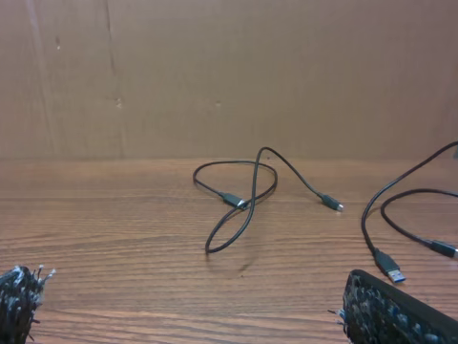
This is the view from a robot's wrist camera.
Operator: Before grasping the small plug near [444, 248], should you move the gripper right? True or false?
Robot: True
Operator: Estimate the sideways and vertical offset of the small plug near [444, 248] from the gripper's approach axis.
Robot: Right by 29.6 cm, then down by 16.6 cm
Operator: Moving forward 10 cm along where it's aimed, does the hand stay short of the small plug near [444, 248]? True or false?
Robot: True
